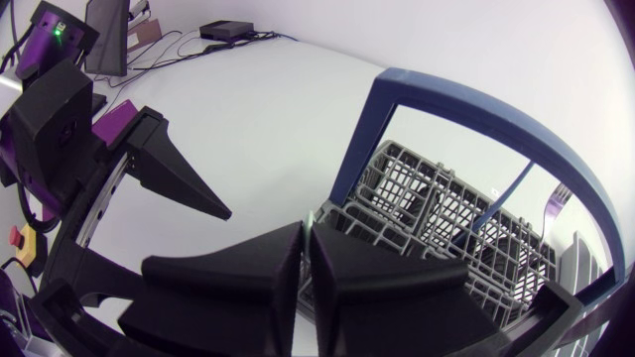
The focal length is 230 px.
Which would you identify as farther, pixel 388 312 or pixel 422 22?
pixel 422 22

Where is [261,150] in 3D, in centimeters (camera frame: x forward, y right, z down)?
(33.8, -7.2, -2.6)

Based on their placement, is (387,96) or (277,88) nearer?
(387,96)

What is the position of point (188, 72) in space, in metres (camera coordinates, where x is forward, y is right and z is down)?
(0.539, -0.344, -0.269)

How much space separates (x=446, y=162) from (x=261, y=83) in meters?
0.414

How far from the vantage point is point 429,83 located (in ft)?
0.219

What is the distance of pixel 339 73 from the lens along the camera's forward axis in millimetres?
524

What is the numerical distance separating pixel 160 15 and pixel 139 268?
196.2cm

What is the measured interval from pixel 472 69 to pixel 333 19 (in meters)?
0.424

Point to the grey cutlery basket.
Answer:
(436, 214)

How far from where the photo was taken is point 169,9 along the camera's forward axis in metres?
1.087

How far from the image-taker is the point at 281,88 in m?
0.464

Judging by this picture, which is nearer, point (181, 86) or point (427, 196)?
point (427, 196)

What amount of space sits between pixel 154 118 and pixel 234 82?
0.379m

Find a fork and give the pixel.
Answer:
(558, 198)

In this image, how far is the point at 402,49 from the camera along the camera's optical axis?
512mm

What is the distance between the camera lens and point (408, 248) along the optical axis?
122 mm

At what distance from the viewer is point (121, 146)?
116 millimetres

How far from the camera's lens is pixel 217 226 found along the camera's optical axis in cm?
25.1
